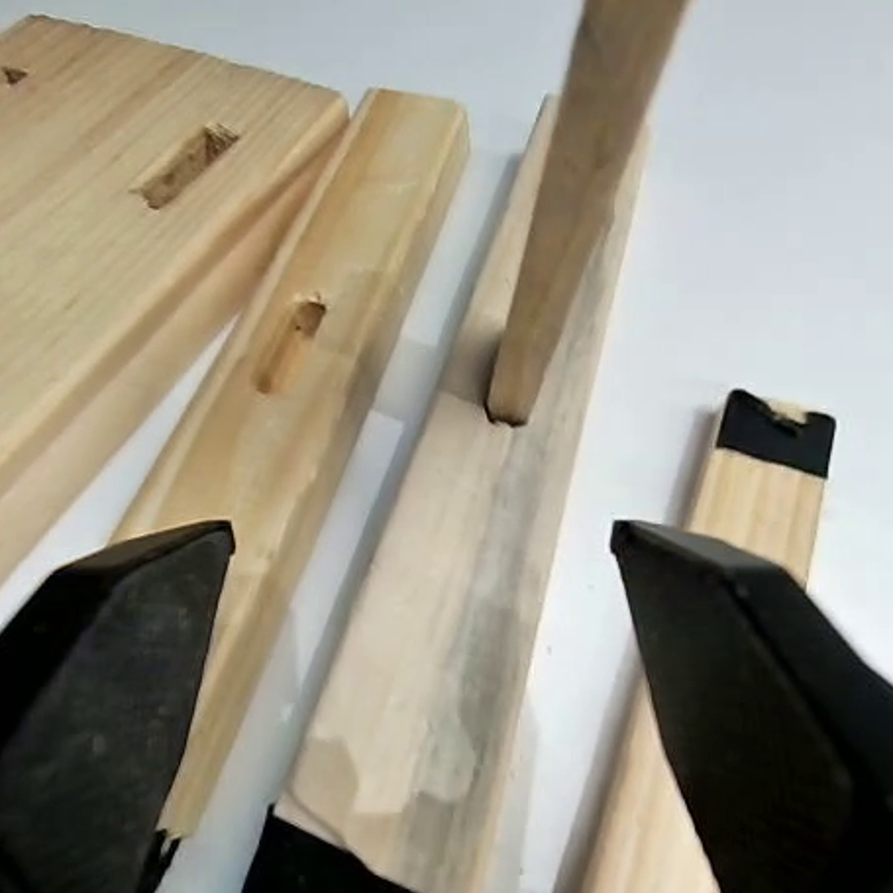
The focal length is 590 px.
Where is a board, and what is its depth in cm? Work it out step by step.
Pixel: (258, 448)
Edge pixels: (185, 417), (338, 479)
Size in the image = √((338 - 185)² + (479 - 417)²) = 165 px
Physical size ≈ 3.6 cm
Distance from the camera = focal length · physical size / size in the image = 590 · 3.6 / 165 = 12.9 cm
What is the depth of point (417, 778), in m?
0.10
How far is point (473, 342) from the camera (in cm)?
14.7
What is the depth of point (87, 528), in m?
0.14
